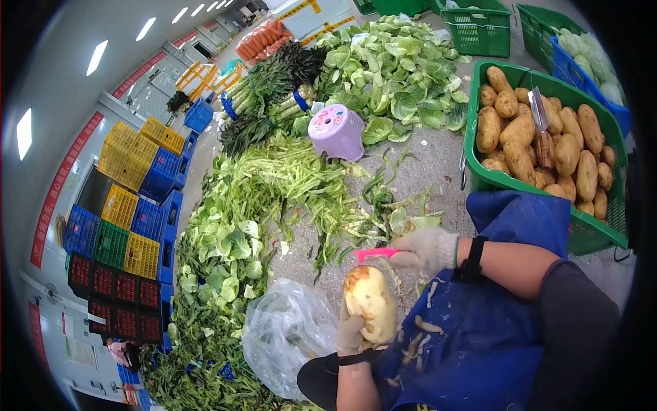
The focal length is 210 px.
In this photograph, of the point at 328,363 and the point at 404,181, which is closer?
the point at 328,363

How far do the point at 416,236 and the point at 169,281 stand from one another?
2.292m

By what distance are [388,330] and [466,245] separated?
19.4 cm

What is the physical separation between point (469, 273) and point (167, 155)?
3349 millimetres

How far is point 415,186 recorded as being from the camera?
0.803 meters

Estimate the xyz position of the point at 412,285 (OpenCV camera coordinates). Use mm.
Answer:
(327, 302, 664)

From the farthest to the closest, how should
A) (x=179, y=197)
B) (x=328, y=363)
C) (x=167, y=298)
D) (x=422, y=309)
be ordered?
(x=179, y=197) > (x=167, y=298) > (x=422, y=309) > (x=328, y=363)

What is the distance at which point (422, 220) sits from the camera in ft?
2.419

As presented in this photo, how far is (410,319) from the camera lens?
406 mm

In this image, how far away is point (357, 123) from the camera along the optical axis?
951mm

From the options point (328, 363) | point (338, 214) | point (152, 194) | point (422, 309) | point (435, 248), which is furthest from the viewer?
point (152, 194)

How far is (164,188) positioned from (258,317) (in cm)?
261.2

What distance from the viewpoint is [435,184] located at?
2.491 ft

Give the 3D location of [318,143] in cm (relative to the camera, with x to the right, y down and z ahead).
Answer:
(-1.5, -27.7, 98.9)

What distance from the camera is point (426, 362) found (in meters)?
0.278

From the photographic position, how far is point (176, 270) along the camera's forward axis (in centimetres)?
144.1

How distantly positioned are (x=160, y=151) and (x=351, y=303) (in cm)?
312.2

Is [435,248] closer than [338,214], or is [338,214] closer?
[435,248]

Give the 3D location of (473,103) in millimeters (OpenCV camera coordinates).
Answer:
(399, -257, 403)

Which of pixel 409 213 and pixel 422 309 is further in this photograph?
pixel 409 213

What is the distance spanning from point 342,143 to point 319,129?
0.132m

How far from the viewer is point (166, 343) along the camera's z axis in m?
1.157

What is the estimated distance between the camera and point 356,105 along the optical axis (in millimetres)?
1021
